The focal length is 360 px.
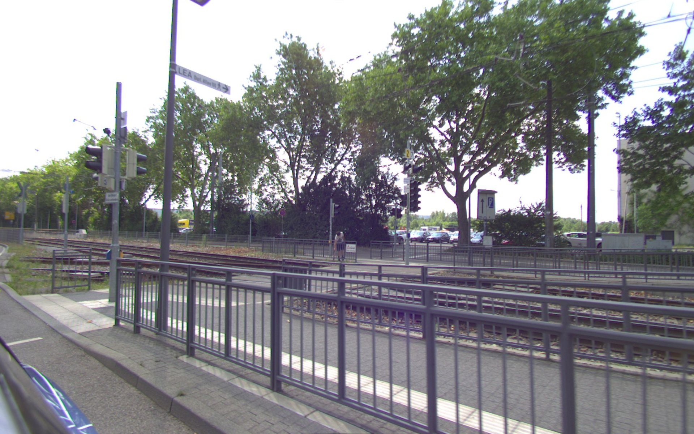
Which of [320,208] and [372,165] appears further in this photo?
[320,208]

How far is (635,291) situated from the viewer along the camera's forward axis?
8.96m

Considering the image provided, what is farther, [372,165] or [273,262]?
[372,165]

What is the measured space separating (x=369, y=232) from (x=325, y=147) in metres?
9.08

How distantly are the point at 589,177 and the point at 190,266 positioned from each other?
72.8 ft

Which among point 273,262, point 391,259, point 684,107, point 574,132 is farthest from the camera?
point 574,132

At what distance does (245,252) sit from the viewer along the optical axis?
19687 mm

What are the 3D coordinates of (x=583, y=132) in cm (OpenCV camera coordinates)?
(1697, -564, 2525)

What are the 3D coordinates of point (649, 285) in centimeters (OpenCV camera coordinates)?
(852, 188, 998)

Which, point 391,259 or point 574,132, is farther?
point 574,132

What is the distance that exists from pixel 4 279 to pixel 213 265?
20.1ft

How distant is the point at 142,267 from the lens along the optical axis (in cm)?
1176

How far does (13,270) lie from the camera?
8309 mm

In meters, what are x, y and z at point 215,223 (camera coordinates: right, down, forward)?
(-15.92, 0.93, 45.37)

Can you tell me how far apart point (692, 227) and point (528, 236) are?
138 feet

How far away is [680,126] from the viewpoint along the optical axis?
65.6ft

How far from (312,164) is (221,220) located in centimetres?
1587

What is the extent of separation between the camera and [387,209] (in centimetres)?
3298

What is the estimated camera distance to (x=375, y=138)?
27.9 metres

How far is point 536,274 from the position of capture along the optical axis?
468 inches

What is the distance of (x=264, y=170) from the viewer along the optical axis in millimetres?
39532

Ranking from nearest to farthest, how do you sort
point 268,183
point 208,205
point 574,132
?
point 574,132, point 268,183, point 208,205

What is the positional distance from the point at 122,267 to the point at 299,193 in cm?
2454
